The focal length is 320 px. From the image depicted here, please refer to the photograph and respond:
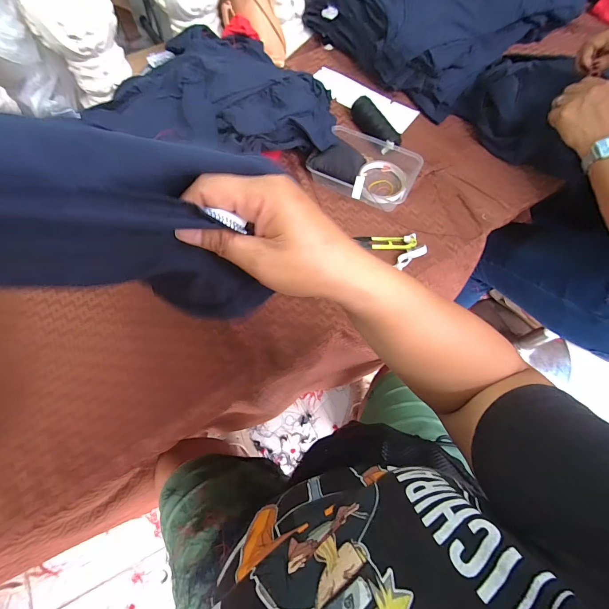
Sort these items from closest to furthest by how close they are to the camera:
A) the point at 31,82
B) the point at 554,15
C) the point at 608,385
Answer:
the point at 31,82, the point at 554,15, the point at 608,385

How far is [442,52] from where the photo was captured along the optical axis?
598 millimetres

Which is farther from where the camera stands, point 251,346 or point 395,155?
point 395,155

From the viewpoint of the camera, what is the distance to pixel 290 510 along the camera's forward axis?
0.32 meters

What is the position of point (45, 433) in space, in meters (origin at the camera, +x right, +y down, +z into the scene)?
(-0.308, 0.154, 0.381)

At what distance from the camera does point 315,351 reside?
44.2 cm

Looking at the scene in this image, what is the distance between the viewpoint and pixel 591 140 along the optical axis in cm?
47.1

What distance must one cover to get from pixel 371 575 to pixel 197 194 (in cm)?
24.7

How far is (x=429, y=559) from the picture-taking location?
18.4 cm

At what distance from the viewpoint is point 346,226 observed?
519 mm

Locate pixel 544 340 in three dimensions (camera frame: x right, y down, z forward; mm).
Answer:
(770, 115, 1028)

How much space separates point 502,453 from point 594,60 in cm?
69.6

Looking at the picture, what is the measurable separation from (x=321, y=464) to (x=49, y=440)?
1.053ft

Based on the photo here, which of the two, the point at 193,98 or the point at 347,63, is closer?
the point at 193,98

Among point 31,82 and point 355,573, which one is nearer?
point 355,573

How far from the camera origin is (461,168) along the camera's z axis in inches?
22.77

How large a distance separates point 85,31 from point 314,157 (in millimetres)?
415

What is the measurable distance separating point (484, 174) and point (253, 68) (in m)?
0.44

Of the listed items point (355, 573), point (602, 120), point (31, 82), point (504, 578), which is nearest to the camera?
point (504, 578)

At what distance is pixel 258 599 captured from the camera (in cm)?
21.6

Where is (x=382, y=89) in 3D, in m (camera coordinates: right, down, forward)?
(0.160, -0.441, 0.659)

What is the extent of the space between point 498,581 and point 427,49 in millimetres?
755

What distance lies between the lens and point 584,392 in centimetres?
119.1
